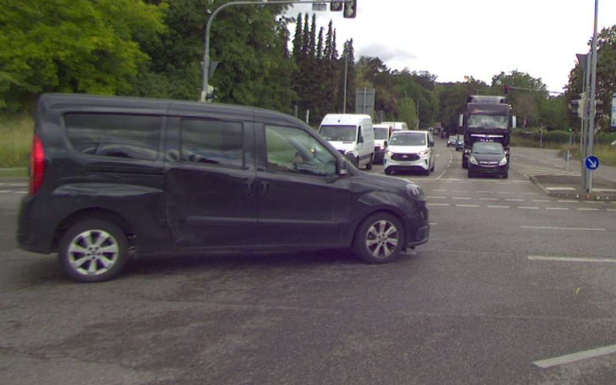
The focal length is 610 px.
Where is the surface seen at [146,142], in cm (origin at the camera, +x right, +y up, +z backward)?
(-162, 50, -658)

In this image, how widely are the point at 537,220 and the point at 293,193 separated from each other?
6194mm

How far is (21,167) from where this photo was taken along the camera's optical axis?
6296 millimetres

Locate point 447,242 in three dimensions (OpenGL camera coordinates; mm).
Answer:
(2047, -711, -8738)

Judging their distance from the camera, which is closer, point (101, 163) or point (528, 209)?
point (101, 163)

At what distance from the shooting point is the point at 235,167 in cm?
682

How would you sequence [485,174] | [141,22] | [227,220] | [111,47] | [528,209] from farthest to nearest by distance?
[141,22], [111,47], [485,174], [528,209], [227,220]

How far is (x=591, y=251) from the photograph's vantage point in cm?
792

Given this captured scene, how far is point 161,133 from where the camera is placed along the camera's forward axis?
6.74 m

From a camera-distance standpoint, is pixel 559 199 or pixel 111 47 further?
pixel 111 47

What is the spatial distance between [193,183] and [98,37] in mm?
31814

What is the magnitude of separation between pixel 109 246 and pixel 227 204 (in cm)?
124

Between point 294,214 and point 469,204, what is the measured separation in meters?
7.79

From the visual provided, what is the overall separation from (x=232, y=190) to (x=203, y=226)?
0.47 metres

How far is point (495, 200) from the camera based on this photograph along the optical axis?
48.1 feet

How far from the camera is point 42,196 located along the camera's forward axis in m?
6.33

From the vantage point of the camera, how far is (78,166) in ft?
21.0

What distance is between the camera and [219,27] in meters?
47.3

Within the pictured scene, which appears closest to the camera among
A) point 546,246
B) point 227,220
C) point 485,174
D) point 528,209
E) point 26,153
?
point 26,153

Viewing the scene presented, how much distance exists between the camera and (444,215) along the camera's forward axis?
1167 centimetres

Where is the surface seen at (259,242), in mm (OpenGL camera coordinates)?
(-512, -527, -7023)

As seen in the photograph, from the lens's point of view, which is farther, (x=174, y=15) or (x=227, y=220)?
(x=174, y=15)

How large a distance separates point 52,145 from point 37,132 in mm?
174
